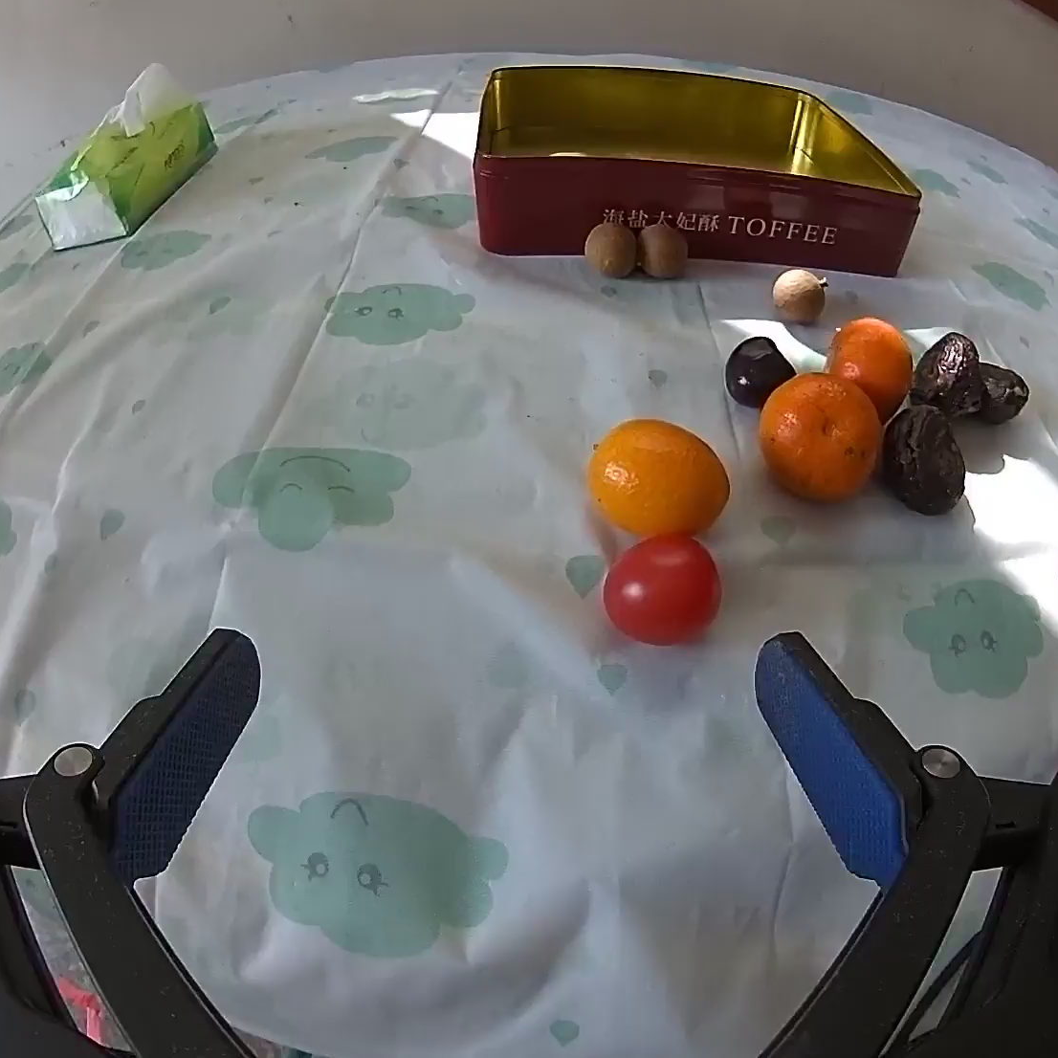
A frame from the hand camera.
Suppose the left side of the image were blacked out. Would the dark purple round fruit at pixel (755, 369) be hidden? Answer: No.
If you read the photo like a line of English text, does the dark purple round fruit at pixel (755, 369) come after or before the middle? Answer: After.
